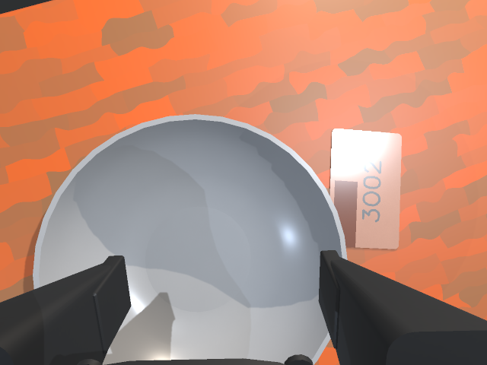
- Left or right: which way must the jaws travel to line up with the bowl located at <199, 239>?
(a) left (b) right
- a
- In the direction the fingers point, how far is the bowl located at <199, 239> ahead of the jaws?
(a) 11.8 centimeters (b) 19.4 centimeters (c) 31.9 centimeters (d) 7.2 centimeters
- a
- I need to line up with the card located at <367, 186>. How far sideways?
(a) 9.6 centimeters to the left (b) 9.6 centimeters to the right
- b
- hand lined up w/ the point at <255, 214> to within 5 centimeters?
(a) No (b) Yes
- b
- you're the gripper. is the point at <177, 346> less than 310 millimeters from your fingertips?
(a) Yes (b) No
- a
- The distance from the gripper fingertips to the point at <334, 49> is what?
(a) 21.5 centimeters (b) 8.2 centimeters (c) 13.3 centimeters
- a
